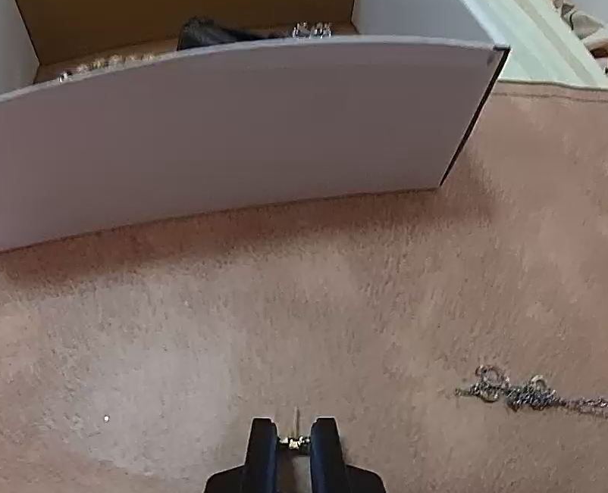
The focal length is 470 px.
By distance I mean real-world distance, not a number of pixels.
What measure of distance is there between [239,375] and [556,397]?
0.11 meters

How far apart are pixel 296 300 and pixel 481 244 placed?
2.92 inches

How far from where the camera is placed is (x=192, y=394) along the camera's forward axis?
132mm

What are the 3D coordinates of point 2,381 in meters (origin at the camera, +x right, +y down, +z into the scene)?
(-0.101, 0.042, 0.127)

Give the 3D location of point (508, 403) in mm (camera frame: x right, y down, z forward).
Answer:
(68, 50, 137)

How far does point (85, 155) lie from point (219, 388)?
0.263 ft

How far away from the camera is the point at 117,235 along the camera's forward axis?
0.16 meters

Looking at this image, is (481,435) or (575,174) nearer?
(481,435)

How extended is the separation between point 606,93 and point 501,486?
243 mm

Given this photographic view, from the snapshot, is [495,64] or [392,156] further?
[392,156]

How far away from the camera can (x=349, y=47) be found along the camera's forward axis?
0.364 ft

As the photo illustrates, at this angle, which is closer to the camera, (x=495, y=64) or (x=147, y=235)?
(x=495, y=64)

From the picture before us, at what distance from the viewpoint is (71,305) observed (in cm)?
14.3

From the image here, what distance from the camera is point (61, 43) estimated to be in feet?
0.65

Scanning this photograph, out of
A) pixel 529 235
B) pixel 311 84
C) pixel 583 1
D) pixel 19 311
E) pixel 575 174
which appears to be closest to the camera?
pixel 311 84

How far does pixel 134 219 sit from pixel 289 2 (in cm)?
13.8

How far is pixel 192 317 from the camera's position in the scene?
14.4cm

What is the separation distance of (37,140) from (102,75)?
29 millimetres

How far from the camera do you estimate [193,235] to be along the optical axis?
0.16 meters

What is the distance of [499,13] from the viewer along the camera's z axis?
26.5 cm

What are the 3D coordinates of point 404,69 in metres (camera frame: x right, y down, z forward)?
(0.028, -0.050, 0.121)

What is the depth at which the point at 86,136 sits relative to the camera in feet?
0.38

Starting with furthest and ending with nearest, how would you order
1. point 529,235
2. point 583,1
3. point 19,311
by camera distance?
point 583,1, point 529,235, point 19,311
